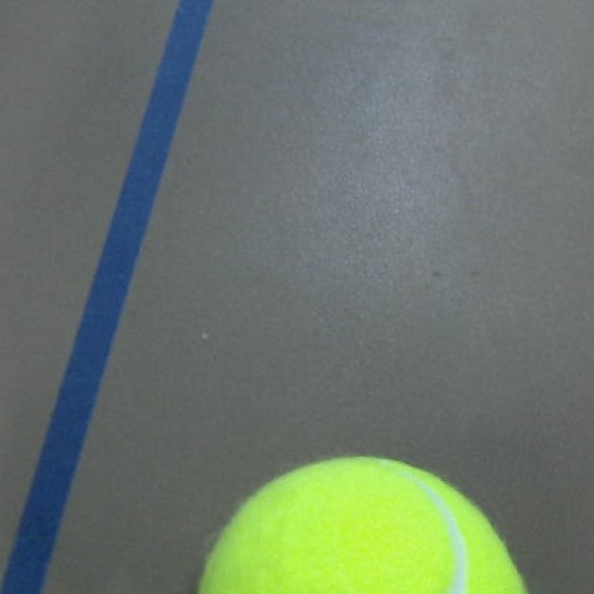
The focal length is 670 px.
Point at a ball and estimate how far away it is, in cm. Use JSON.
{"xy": [354, 552], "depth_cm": 12.1}
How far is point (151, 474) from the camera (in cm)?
17.7
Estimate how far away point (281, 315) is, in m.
0.19
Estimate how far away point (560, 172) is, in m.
0.21
